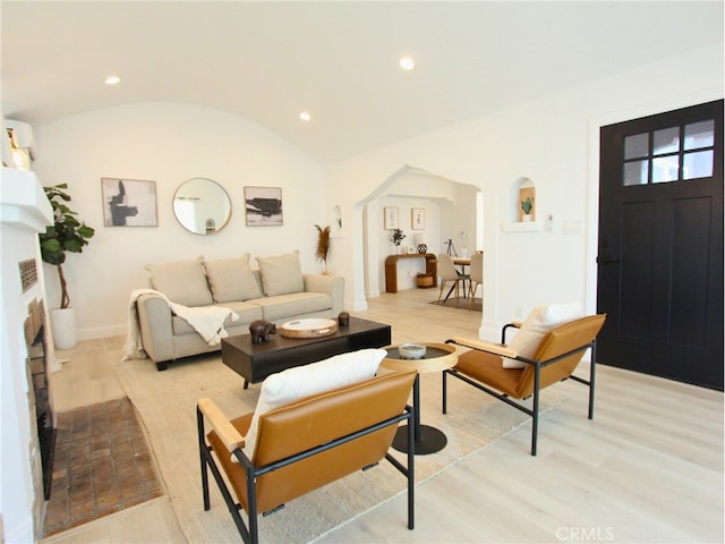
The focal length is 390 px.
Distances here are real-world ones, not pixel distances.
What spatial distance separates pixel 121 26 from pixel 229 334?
287 cm

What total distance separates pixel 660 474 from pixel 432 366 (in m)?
1.21

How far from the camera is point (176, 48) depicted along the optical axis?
382cm

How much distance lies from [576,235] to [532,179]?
703mm

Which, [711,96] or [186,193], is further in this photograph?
[186,193]

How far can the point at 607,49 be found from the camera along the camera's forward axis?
3.01 m

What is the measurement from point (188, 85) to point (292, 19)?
2.08 meters

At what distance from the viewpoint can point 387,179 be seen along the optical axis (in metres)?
5.79

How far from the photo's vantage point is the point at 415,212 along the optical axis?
30.0 ft

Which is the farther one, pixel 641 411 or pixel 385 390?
pixel 641 411

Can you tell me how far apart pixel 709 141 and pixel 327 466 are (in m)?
3.42

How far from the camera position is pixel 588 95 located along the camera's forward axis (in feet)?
11.2

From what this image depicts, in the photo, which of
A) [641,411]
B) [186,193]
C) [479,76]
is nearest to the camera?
[641,411]

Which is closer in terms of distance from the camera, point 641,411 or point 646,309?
point 641,411

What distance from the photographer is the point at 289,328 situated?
307cm

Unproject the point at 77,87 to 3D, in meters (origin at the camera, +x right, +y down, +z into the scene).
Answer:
(-2.94, -1.90, 4.01)

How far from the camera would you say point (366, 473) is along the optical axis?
197 centimetres

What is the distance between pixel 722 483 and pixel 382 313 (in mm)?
4498

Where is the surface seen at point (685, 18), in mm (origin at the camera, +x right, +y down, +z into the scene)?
(2159, -1690, 2590)

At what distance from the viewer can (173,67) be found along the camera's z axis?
14.0 feet

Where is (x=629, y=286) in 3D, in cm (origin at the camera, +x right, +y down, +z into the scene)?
(225, 12, 328)

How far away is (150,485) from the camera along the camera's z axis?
1923mm

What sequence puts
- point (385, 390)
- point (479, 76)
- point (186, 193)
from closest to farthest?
point (385, 390), point (479, 76), point (186, 193)
